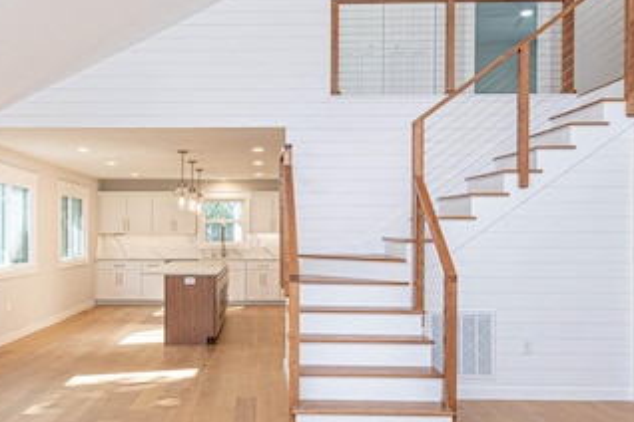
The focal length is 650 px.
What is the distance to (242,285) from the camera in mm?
11079

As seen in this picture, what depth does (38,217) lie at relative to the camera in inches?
320

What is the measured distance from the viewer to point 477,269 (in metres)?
5.13

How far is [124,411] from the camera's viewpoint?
4.42 m

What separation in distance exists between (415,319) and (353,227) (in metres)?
1.50

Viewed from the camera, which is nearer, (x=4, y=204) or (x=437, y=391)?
(x=437, y=391)

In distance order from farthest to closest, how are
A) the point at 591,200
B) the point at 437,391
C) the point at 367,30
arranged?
the point at 367,30 > the point at 591,200 > the point at 437,391

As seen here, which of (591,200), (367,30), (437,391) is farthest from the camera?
(367,30)

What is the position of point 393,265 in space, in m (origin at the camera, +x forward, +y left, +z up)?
(5.11, -0.58, -0.43)

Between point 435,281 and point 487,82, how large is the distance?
289cm

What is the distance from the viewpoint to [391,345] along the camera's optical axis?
14.3 feet

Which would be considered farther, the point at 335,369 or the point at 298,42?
the point at 298,42

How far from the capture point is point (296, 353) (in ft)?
13.2

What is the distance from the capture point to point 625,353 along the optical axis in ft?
17.0

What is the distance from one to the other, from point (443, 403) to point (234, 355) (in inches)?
116

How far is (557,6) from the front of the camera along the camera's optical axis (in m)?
7.41

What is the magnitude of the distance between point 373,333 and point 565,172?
6.49 feet

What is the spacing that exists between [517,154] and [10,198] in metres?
5.62

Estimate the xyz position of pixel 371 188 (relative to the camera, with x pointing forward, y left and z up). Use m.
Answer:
(5.92, -0.47, 0.20)

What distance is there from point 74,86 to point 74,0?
4.36ft

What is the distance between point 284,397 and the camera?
490 centimetres

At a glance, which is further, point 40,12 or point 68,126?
point 68,126

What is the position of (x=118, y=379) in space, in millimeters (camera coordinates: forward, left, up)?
(5396, 1715, -1454)
